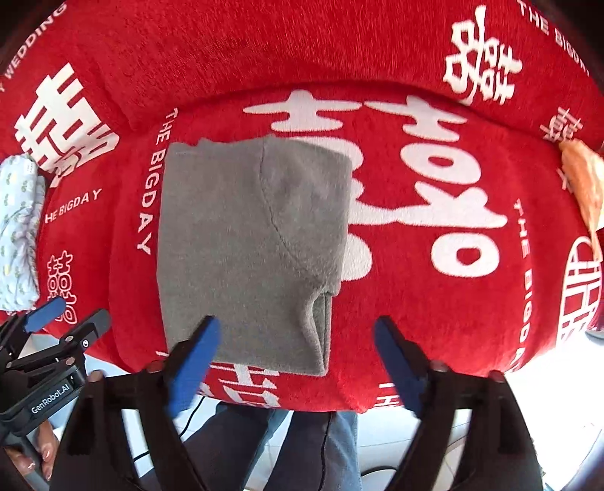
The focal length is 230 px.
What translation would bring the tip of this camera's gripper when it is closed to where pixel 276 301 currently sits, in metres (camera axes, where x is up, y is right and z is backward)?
(-0.007, -0.020, -0.099)

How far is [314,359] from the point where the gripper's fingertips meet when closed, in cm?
10.9

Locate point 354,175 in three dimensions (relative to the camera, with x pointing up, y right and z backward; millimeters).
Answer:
(104, 75, -280)

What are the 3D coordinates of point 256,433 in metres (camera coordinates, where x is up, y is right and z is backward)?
(-0.319, -0.071, -0.335)

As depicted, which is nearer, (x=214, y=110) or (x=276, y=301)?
(x=276, y=301)

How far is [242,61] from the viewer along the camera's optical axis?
9.63 inches

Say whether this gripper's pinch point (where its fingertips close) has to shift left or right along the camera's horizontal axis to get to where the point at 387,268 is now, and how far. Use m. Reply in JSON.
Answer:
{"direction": "right", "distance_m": 0.106}

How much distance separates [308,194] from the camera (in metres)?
0.23

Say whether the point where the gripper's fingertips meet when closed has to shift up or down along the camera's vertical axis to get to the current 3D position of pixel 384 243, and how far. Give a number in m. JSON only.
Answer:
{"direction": "up", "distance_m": 0.053}

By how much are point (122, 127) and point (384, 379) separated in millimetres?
700

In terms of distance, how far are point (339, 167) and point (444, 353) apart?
0.27 meters

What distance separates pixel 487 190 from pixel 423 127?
0.456 ft

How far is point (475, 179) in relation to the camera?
259 millimetres

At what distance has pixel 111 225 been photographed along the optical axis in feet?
1.17

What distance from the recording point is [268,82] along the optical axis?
30.1cm

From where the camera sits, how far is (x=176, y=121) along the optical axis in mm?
352

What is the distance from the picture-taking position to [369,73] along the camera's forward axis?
250 millimetres

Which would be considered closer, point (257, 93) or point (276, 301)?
point (276, 301)

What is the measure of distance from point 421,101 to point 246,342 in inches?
17.57

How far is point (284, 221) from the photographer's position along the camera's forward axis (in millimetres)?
234

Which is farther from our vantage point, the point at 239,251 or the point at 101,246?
the point at 101,246

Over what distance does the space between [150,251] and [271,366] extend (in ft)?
0.79

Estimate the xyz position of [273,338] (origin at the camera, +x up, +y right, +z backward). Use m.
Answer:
(-0.082, -0.022, -0.228)

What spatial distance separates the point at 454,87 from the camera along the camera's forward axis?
23.1 cm

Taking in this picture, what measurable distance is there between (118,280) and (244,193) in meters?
0.29
